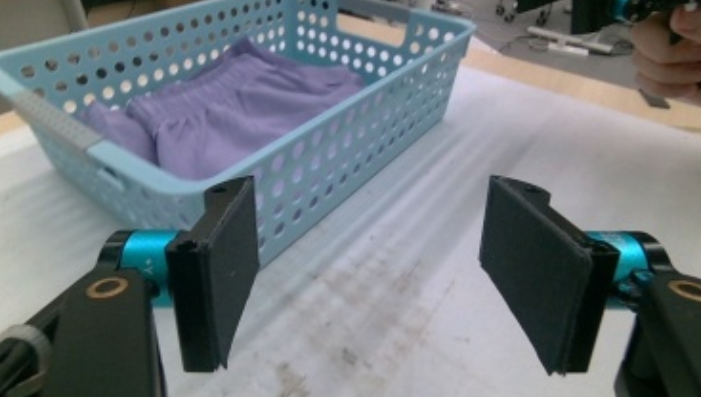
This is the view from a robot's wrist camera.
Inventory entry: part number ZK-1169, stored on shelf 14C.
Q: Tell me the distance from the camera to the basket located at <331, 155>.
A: In camera coordinates, the basket located at <331, 155> has a depth of 24.3 centimetres.
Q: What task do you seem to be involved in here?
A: Handling laundry
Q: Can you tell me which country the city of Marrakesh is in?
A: Marrakesh is in Morocco.
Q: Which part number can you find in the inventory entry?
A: ZK-1169
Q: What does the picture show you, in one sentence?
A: It shows an open black gripper over a stained white surface, next to a blue perforated basket holding a purple piece of clothing.
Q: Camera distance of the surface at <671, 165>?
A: The photo places the surface at <671, 165> at a depth of 35.2 centimetres.
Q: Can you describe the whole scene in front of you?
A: A light blue plastic basket with round holes sits on a white-covered table, with a purple garment lying inside it. My two black gripper fingers are open in the foreground, and the white surface between them has some dark smudges. At the top right, part of a person's hand can be seen holding a dark device.
